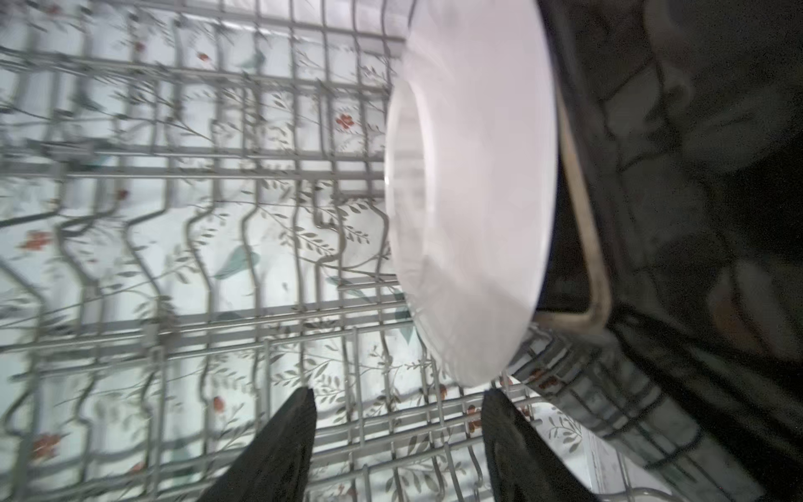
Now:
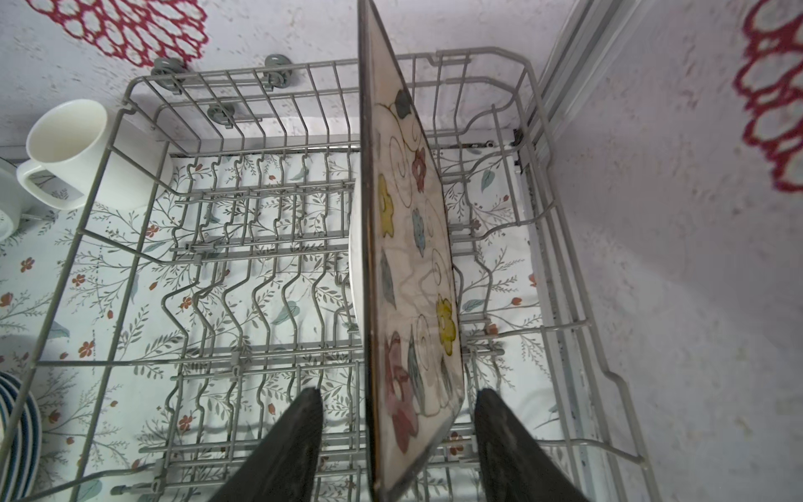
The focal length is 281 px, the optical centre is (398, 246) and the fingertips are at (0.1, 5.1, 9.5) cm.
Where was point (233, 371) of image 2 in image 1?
[151, 355]
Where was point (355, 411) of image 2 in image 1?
[354, 393]
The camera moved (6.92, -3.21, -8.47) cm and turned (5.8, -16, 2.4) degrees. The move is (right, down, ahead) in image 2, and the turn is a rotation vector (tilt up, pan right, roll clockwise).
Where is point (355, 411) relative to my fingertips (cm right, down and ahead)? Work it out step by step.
Match in image 1: (354, 393)
Lens distortion: small
With the camera's turn undone = (354, 393) rotated by (-5.8, 16, -2.4) degrees = (440, 431)
Shift in x = 440 - 355 = 85 px
Pixels from centre = 440 - 398 = 42 px
Depth = (focal length · move right - pixels from centre · move ahead) / shift = (281 · 6.92 - 42 · (-8.47)) / 85 = (1944.52 - (-355.74)) / 85 = 2300.26 / 85 = 27.1 cm
Right of the camera ≈ -4.1 cm
Down from the camera ≈ 14.9 cm
From the fingertips = (right, down, depth) - fingertips = (-4.1, 14.9, 27.1) - (0.1, 5.1, 9.5) = (-4.2, 9.8, 17.6) cm
Would the fingertips close on that exact spot? no
